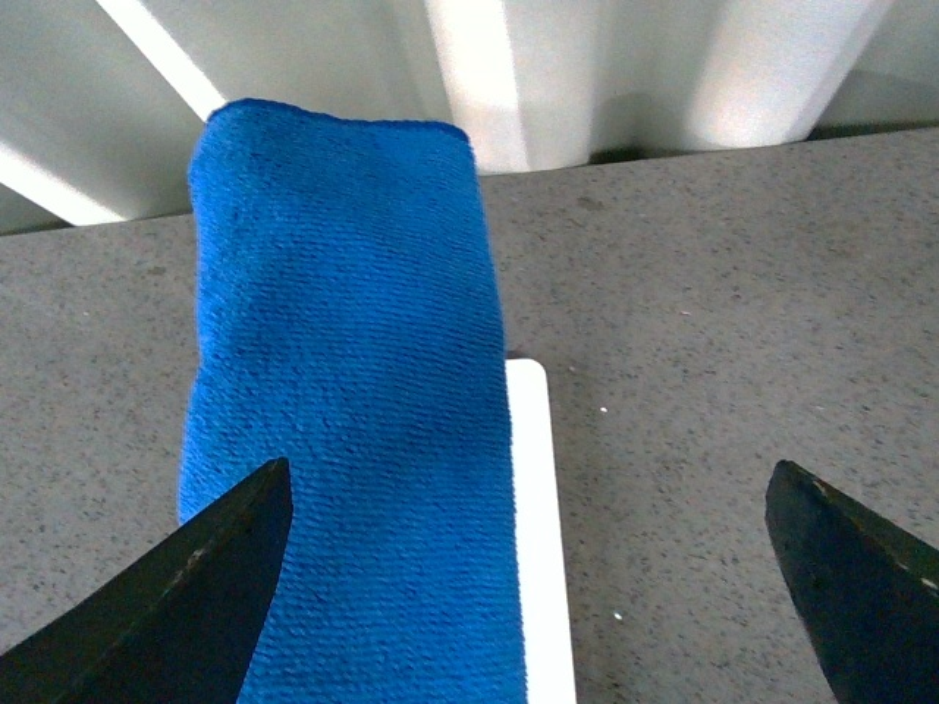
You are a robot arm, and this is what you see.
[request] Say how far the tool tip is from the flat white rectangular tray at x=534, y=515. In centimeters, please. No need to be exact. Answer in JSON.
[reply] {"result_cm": 20}
